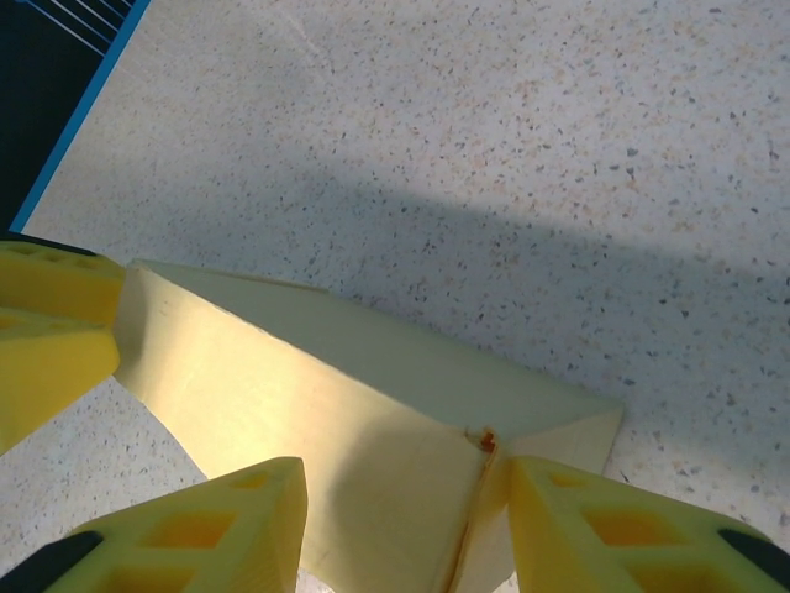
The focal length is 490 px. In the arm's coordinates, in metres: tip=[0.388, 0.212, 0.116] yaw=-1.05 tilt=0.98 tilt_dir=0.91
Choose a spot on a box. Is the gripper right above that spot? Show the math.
Box: at (309, 420)
Where the gripper would land: (404, 481)
Error right in the image: about -0.023 m
Error up in the image: about 0.013 m
Image right, in the arm's axes = (cos(yaw), sin(yaw)) = (cos(-1.05), sin(-1.05)) = (0.498, -0.867)
Image up, in the arm's axes = (-sin(yaw), cos(yaw)) = (0.867, 0.498)
Move = error right * image right + error up * image up = -0.023 * (0.498, -0.867) + 0.013 * (0.867, 0.498) = (0.000, 0.026) m
Target = tip + move = (0.388, 0.212) + (0.000, 0.026) = (0.388, 0.238) m
Length of the move = sqrt(0.000^2 + 0.026^2) = 0.026 m
Lined up (within 0.02 m)? 0.026 >= 0.02, so no
